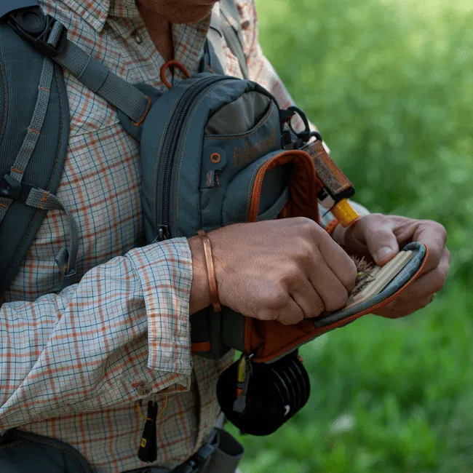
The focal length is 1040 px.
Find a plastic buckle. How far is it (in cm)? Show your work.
Pixel: (38, 29)
Edge pixels: (12, 12), (63, 48)
Size in pixels = sqrt((63 - 12)^2 + (48 - 12)^2) = 62 px
True size ≈ 4.7 cm
Depth = focal length * true size / size in pixels = 1040 * 4.7 / 62 = 78.8 cm
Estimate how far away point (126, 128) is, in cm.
82.4
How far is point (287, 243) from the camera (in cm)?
80.3
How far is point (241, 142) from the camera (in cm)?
82.8
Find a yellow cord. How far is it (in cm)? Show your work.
Pixel: (160, 412)
Edge pixels: (140, 414), (167, 404)
Size in pixels = sqrt((167 - 140)^2 + (414 - 404)^2) = 29 px
True size ≈ 2.4 cm
Depth = focal length * true size / size in pixels = 1040 * 2.4 / 29 = 86.1 cm
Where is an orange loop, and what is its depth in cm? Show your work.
Pixel: (172, 65)
Edge pixels: (161, 77), (183, 66)
Size in pixels = sqrt((183 - 161)^2 + (77 - 66)^2) = 25 px
True size ≈ 2.1 cm
Depth = focal length * true size / size in pixels = 1040 * 2.1 / 25 = 87.4 cm
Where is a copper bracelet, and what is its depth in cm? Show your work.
Pixel: (210, 271)
Edge pixels: (203, 230), (217, 311)
Size in pixels = sqrt((217 - 203)^2 + (311 - 230)^2) = 82 px
True size ≈ 6.4 cm
Depth = focal length * true size / size in pixels = 1040 * 6.4 / 82 = 81.2 cm
